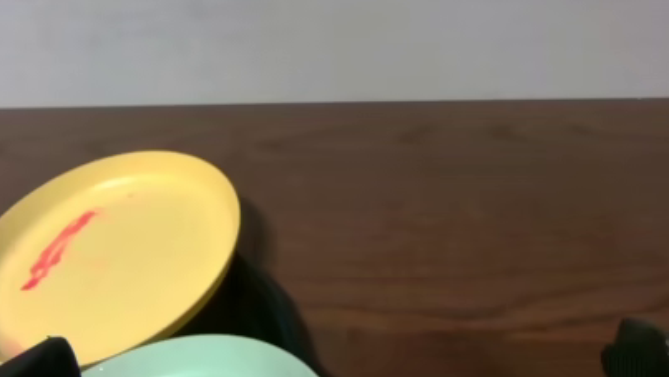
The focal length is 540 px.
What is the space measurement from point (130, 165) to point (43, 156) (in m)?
0.212

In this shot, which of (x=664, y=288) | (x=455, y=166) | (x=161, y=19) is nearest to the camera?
(x=664, y=288)

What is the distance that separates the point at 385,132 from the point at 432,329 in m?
0.271

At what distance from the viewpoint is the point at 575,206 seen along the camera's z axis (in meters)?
0.419

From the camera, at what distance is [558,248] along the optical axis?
37.9 centimetres

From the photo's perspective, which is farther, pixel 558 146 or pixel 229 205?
pixel 558 146

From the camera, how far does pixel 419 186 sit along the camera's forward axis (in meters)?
0.460

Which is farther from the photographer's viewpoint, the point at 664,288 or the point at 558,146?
the point at 558,146

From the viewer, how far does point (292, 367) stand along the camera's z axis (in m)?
0.252

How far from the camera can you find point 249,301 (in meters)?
0.329

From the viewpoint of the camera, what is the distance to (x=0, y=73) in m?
0.621

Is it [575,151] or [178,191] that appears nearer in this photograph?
[178,191]

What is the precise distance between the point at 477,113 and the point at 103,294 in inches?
16.18

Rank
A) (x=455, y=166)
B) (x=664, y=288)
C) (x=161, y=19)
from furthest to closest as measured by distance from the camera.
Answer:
(x=161, y=19), (x=455, y=166), (x=664, y=288)

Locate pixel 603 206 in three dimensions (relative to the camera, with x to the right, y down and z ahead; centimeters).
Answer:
(20.8, 1.4, 41.7)

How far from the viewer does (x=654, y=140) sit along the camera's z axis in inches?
19.75

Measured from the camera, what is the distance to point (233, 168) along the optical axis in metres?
0.508

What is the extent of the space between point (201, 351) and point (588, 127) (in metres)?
0.436

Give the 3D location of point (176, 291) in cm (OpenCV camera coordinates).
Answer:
(-9.3, 6.1, 31.9)

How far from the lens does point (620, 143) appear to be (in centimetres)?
50.0

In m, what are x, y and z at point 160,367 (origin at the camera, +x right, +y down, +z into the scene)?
(-0.089, 0.091, 0.274)

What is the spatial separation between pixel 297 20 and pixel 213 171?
25.6 cm

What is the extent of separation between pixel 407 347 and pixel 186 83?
1.389 ft
